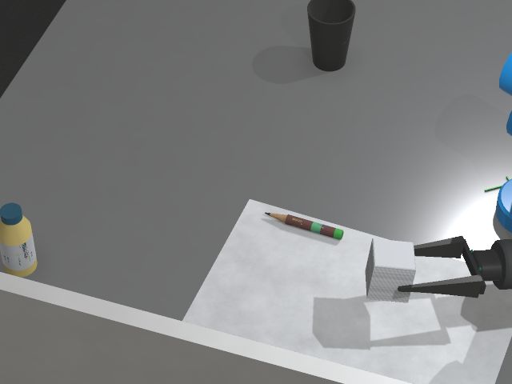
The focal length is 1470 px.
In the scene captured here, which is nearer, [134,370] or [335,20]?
[134,370]

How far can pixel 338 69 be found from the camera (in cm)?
237.8

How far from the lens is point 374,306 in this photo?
2.043 metres

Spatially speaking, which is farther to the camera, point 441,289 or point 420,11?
point 420,11

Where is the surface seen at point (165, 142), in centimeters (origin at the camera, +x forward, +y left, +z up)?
(226.8, 14.0, 7.7)

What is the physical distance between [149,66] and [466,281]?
76.5 cm

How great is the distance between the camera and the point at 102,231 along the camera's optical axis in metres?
2.141

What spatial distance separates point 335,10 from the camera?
2358 millimetres

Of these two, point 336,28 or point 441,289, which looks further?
point 336,28

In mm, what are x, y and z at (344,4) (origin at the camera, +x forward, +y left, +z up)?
(2343, -141, 299)

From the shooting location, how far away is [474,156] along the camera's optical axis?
224.4 centimetres

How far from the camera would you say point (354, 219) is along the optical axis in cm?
215.6

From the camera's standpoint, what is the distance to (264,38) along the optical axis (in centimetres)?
243.4

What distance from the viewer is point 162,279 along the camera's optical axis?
81.82 inches

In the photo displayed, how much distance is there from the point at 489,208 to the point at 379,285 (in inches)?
15.31

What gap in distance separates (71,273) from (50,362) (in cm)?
62.0

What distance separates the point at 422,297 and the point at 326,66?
0.485m
